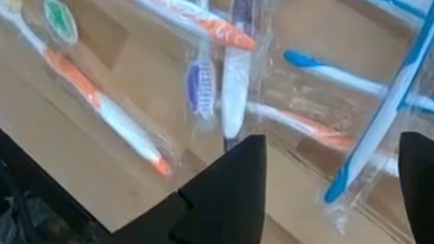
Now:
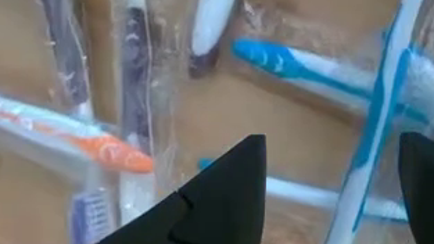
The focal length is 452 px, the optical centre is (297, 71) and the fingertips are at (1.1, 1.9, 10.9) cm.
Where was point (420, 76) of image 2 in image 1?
out of view
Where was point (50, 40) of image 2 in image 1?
out of view
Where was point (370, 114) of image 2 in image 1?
[423, 30]
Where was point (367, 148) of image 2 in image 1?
[416, 54]
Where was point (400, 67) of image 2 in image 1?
out of view
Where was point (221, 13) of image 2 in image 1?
out of view
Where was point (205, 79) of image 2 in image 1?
out of view
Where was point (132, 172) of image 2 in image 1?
[238, 48]
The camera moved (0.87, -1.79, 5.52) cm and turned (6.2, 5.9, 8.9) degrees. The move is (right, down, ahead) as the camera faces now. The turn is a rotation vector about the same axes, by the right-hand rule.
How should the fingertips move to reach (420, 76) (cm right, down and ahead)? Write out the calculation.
In image 1: out of view, so can't triangulate
Depth by eye ≈ 13.8 cm
Right of the camera = (x − centre x) × depth / focal length = (420 − 297) × 13.8 / 452 = 3.8 cm
Down from the camera = (y − centre y) × depth / focal length = (76 − 71) × 13.8 / 452 = 0.2 cm
From the fingertips = (right, down, depth) − fingertips = (3.8, 0.2, 13.8) − (1.1, 1.9, 10.9) = (2.7, -1.7, 2.9) cm
Is that point where the fingertips would close? no
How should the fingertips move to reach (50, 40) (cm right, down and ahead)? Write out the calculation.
In image 1: out of view, so can't triangulate
Depth by eye ≈ 18.8 cm
Right of the camera = (x − centre x) × depth / focal length = (50 − 297) × 18.8 / 452 = -10.3 cm
Down from the camera = (y − centre y) × depth / focal length = (40 − 71) × 18.8 / 452 = -1.3 cm
From the fingertips = (right, down, depth) − fingertips = (-10.3, -1.3, 18.8) − (1.1, 1.9, 10.9) = (-11.4, -3.2, 7.9) cm
Is that point where the fingertips would close? no
